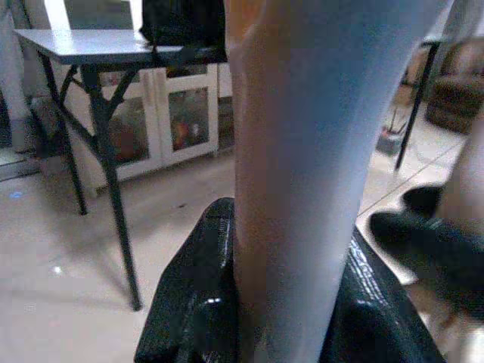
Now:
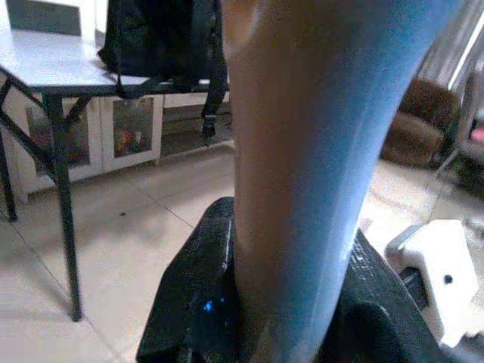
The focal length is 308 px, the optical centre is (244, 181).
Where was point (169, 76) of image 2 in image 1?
[209, 41]
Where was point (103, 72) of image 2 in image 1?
[144, 45]
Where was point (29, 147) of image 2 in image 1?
[82, 134]
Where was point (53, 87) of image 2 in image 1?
[86, 57]
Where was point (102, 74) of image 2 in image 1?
[141, 47]
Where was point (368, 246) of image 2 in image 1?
on the gripper
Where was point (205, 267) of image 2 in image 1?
on the gripper
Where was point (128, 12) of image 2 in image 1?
out of view
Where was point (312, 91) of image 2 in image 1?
on the gripper
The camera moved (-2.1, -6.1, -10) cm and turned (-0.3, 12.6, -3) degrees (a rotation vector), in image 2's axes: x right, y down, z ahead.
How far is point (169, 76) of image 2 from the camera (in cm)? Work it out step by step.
Match in image 1: (209, 41)
Lens distortion: small
Without the rotation = (209, 41) rotated by (0.3, -12.6, 3) degrees = (145, 29)
Parallax in y = 29 - 76 = -47 px
Pixels from centre = 29 - 181 = -152 px
Depth = (focal length * move down - pixels from centre * move ahead) / parallax = (308 * (-6.1) - (-152) * (-10)) / (-47) = (-1878.8 - 1520) / (-47) = -3398.8 / (-47) = 72.3 cm
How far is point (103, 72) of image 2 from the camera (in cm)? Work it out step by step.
Match in image 1: (144, 45)
Lens distortion: small
Without the rotation = (144, 45) rotated by (0.3, -12.6, 3) degrees = (70, 22)
Parallax in y = 22 - 72 = -50 px
Pixels from centre = 22 - 181 = -159 px
Depth = (focal length * move down - pixels from centre * move ahead) / parallax = (308 * (-6.1) - (-159) * (-10)) / (-50) = (-1878.8 - 1590) / (-50) = -3468.8 / (-50) = 69.4 cm
